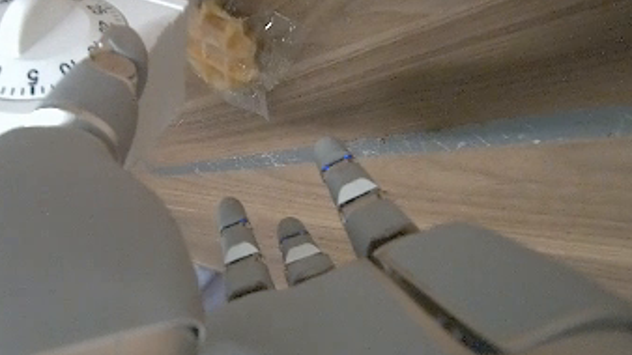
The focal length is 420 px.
more distant of the spot at pixel (189, 195) / the round numbered dial @ (30, 45) - the spot at pixel (189, 195)
more distant of the spot at pixel (178, 185) / the spot at pixel (464, 178) - the spot at pixel (178, 185)
more distant of the spot at pixel (563, 144) / the spot at pixel (541, 230) - the spot at pixel (541, 230)
distance camera to the spot at pixel (485, 174) - 330 millimeters
camera-to-spot at pixel (290, 94) distance - 378 millimeters
